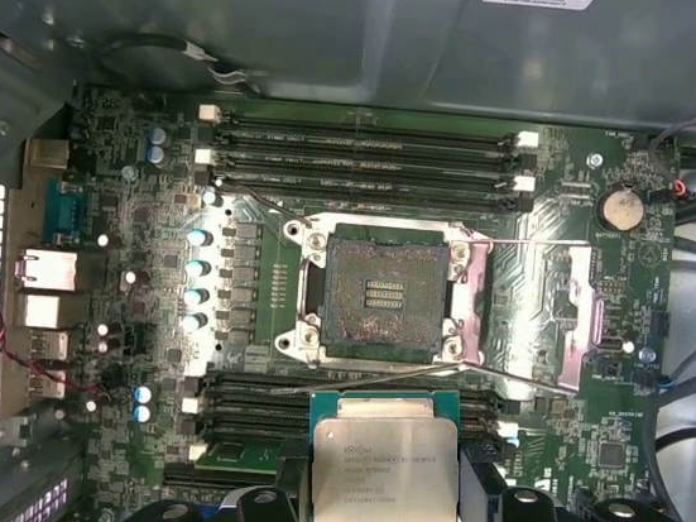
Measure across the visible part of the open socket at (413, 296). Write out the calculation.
Real size ≈ 8.7 cm
Edge pixels: (299, 287), (476, 301)
Apparent size = sqrt((476 - 299)^2 + (301 - 287)^2) = 178 px
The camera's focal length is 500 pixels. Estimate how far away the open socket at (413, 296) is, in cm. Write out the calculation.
Depth = focal length * real size / apparent size = 500 * 8.7 / 178 = 24.4 cm
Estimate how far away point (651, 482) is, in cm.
25.0
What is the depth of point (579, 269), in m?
0.25
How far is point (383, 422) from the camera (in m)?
0.14
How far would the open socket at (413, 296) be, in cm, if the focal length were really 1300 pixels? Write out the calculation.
Depth = focal length * real size / apparent size = 1300 * 8.7 / 178 = 63.5 cm
